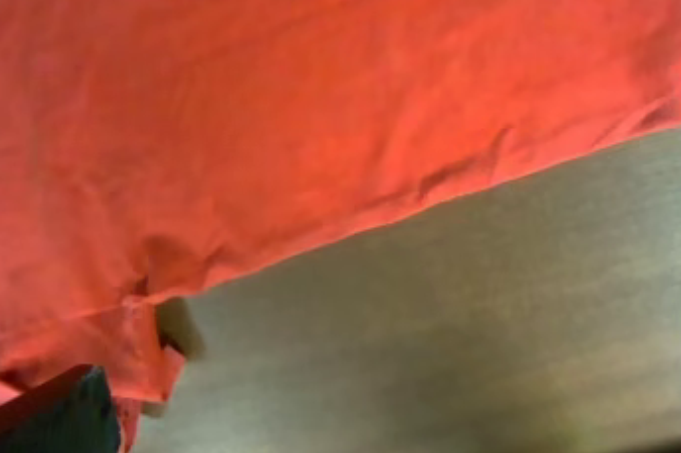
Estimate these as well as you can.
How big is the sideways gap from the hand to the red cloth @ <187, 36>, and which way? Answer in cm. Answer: left by 12.8 centimetres
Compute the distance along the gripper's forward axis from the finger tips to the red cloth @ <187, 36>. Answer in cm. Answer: ~28.5 centimetres
